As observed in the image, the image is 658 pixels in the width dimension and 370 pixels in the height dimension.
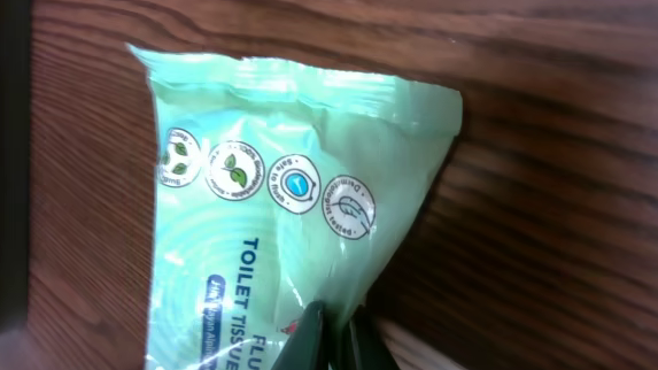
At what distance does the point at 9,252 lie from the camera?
0.232 m

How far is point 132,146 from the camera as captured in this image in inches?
6.59

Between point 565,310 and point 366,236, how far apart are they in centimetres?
4.9

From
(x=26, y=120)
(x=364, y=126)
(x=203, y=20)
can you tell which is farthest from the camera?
(x=26, y=120)

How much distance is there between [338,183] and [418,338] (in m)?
0.049

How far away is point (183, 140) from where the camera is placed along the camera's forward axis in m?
0.117

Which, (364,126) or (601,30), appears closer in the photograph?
(601,30)

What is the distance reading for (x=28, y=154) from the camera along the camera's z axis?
0.738 feet

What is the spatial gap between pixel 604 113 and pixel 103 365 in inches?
9.73

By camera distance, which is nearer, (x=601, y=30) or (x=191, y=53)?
(x=601, y=30)

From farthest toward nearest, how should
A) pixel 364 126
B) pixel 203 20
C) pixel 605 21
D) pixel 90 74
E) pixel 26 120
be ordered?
pixel 26 120 > pixel 90 74 > pixel 203 20 > pixel 364 126 > pixel 605 21

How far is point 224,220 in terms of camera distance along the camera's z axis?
0.358ft

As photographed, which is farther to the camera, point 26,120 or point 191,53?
point 26,120

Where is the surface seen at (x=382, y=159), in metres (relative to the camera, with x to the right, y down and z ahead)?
(0.014, -0.007, 0.097)

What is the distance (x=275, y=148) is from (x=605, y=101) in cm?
7.9

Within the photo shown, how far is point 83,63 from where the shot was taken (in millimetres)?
183

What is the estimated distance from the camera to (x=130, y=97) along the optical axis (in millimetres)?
165

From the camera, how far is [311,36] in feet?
0.370

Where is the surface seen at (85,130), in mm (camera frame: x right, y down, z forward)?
(-122, -27, 188)

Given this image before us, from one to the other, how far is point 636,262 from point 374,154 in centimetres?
6.2

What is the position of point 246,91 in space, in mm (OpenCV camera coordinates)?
(-26, -29, 117)

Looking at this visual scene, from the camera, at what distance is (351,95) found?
0.103m

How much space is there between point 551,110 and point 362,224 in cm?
5.1
